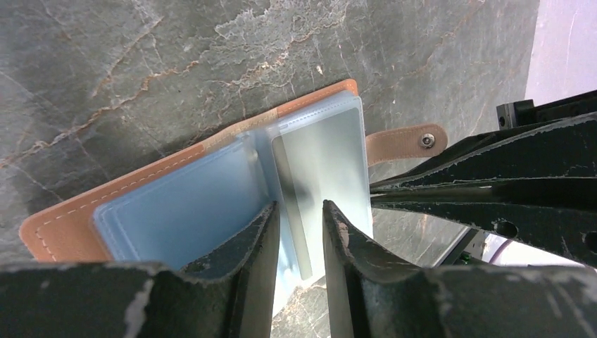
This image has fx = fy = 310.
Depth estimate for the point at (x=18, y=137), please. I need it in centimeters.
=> Roughly 8.6 cm.
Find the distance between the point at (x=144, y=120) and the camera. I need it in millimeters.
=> Roughly 108 mm.
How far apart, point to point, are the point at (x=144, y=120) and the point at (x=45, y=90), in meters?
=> Roughly 0.028 m.
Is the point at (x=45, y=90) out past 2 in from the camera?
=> Yes.
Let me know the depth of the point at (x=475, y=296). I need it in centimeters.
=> Roughly 3.1 cm.
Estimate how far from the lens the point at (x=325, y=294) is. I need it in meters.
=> Roughly 0.207 m.
